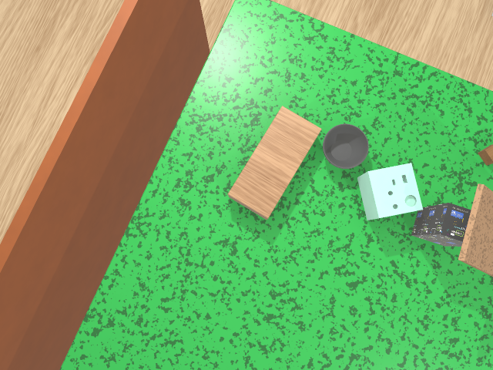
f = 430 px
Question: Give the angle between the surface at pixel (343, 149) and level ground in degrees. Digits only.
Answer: 0

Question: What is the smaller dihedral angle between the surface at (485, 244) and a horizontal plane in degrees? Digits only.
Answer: 39

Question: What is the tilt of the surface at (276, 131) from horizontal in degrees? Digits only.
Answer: 0

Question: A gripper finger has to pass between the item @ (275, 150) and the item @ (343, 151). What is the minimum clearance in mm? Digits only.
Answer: 12

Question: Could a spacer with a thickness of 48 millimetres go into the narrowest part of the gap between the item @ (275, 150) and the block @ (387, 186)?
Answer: yes

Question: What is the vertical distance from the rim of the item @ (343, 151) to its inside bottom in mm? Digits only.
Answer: 37

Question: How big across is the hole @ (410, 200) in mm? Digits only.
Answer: 19

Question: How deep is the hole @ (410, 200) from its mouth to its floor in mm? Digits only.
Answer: 6

